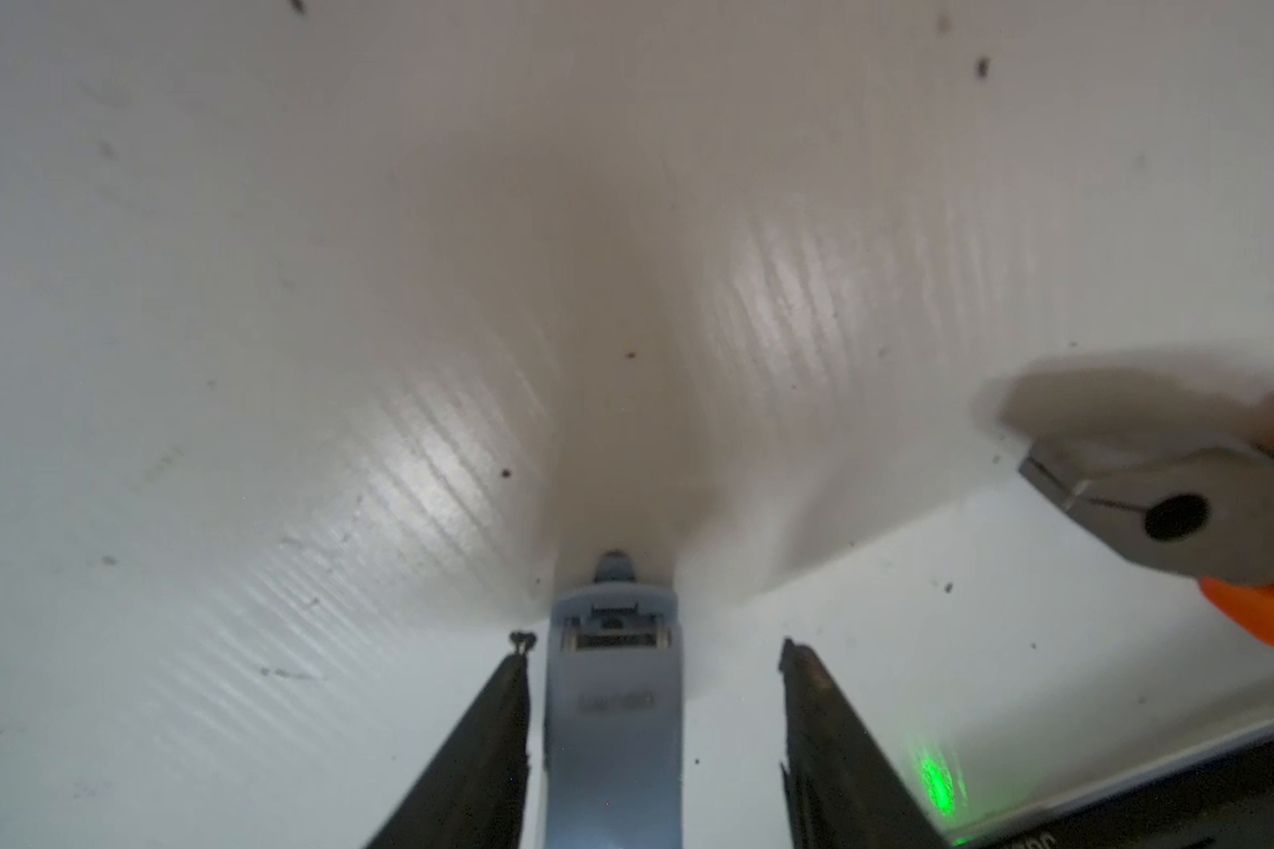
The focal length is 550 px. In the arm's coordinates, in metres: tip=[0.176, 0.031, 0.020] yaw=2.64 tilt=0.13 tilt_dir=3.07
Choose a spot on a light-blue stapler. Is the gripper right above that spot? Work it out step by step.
Light-blue stapler: at (613, 701)
Going straight down, the gripper lands at: (652, 686)
Error right in the image ≈ -0.007 m
Error up in the image ≈ 0.005 m (measured in the arm's xy plane; from this camera angle, the point appears below the landing spot)
Image right, in the arm's axes = (cos(yaw), sin(yaw)) = (cos(2.64), sin(2.64)) = (-0.877, 0.481)
Image up, in the arm's axes = (-sin(yaw), cos(yaw)) = (-0.481, -0.877)
Move = error right × image right + error up × image up = -0.007 × (-0.877, 0.481) + 0.005 × (-0.481, -0.877) = (0.004, -0.008) m
Goal = tip + move = (0.176, 0.031) + (0.004, -0.008) = (0.180, 0.023) m
Length of the move = √(0.004² + (-0.008)²) = 0.009 m
Lined up (within 0.02 m)? 0.009 < 0.02, so yes
